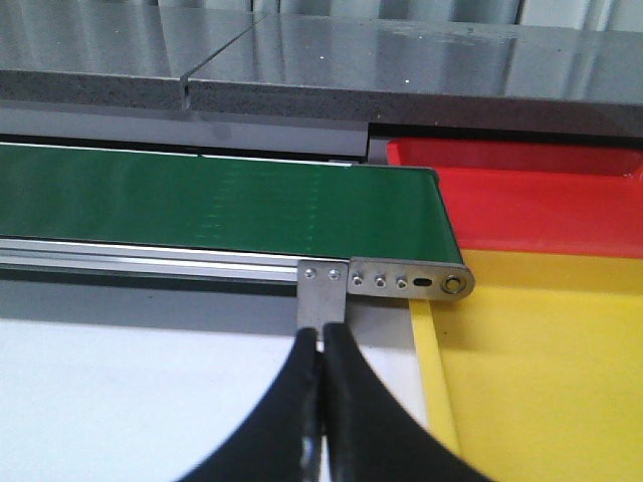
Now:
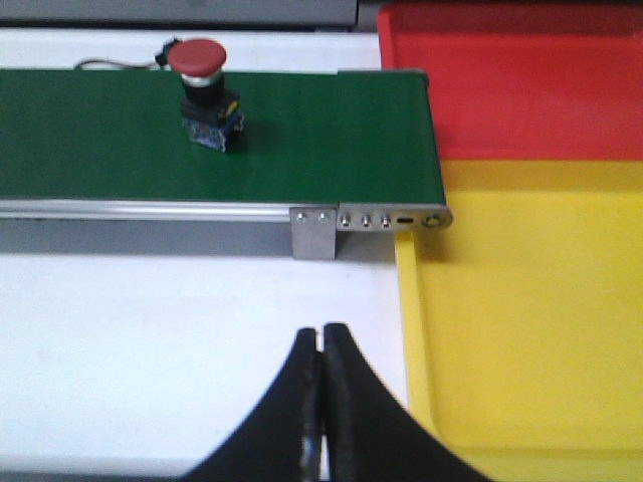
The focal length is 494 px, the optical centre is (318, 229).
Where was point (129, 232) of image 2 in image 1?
[121, 304]
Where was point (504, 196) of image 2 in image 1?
[524, 290]
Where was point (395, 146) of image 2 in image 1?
[408, 219]
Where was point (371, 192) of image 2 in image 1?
[385, 252]
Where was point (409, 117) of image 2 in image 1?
[421, 200]
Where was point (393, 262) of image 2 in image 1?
[410, 347]
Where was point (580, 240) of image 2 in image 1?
[614, 334]
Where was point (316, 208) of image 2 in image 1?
[327, 262]
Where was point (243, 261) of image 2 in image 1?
[241, 336]
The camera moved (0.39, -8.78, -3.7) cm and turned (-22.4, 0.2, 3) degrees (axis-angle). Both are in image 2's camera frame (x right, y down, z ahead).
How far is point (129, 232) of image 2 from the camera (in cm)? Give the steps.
In image 1: (121, 304)
Lens distortion: small
With the camera's turn undone = (121, 304) rotated by (22.4, -0.2, -3) degrees = (115, 119)
Parallax in y = 119 − 232 = -113 px
Pixels from centre = 119 − 229 = -110 px
Depth = (focal length × move down − pixels from centre × move ahead) ÷ parallax = (494 × (-8.78) − (-110) × (-3.7)) ÷ (-113) = (-4337.32 − 407) ÷ (-113) = -4744.32 ÷ (-113) = 42.0 cm
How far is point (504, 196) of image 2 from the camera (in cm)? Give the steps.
In image 1: (524, 290)
Lens distortion: small
With the camera's turn undone = (524, 290) rotated by (22.4, -0.2, -3) degrees = (527, 82)
Parallax in y = 82 − 196 = -114 px
Pixels from centre = 82 − 229 = -147 px
Depth = (focal length × move down − pixels from centre × move ahead) ÷ parallax = (494 × (-8.78) − (-147) × (-3.7)) ÷ (-114) = (-4337.32 − 543.9) ÷ (-114) = -4881.22 ÷ (-114) = 42.8 cm
